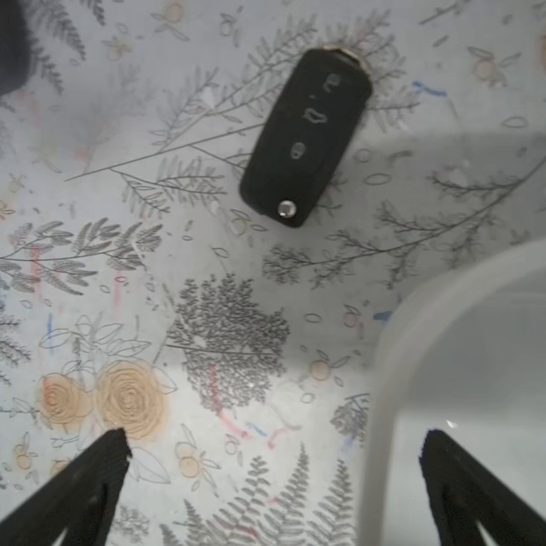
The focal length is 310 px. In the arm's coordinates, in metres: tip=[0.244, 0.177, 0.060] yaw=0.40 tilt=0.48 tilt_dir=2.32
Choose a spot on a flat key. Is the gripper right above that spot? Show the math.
Flat key: at (307, 137)
Where the gripper would land: (293, 389)
Offset right in the picture ≈ 0.008 m
Offset up in the picture ≈ 0.100 m
Picture right, in the arm's axes = (cos(yaw), sin(yaw)) = (cos(0.40), sin(0.40)) = (0.921, 0.389)
Picture up, in the arm's axes = (-sin(yaw), cos(yaw)) = (-0.389, 0.921)
Move = offset right × picture right + offset up × picture up = 0.008 × (0.921, 0.389) + 0.100 × (-0.389, 0.921) = (-0.032, 0.095) m
Goal = tip + move = (0.244, 0.177) + (-0.032, 0.095) = (0.212, 0.272) m
Distance to move = √((-0.032)² + 0.095²) = 0.100 m
Lined up (within 0.02 m)? 0.100 ≥ 0.02, so no
